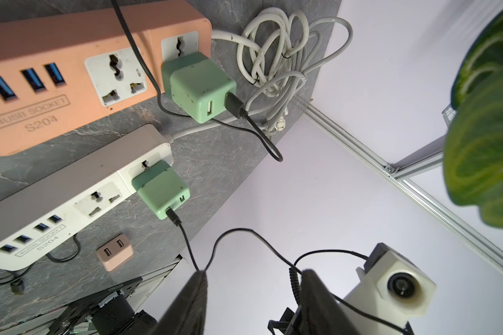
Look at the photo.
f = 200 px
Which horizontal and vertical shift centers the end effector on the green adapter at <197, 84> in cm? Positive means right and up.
-3.8, 6.9

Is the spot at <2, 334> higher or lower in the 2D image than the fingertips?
lower

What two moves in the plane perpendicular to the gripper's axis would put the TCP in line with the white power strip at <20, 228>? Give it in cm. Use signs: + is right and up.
-17.3, -2.1

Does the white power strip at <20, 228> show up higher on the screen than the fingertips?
yes

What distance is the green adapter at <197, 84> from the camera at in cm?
15.0

